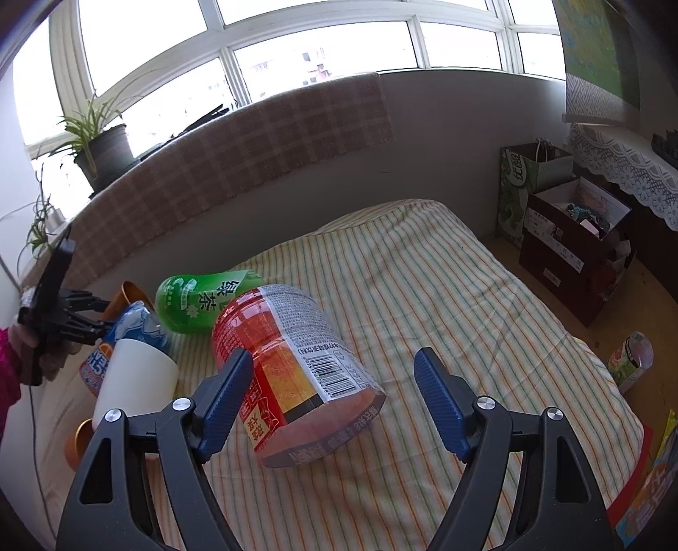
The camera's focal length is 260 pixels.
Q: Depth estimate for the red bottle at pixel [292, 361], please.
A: I'd say 0.120 m.
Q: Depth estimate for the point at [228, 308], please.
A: I'd say 0.151 m.
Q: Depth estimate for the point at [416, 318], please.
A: I'd say 0.206 m.
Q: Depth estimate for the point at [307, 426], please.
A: I'd say 0.109 m.
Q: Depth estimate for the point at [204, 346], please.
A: I'd say 0.246 m.
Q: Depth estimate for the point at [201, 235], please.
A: I'd say 0.399 m.
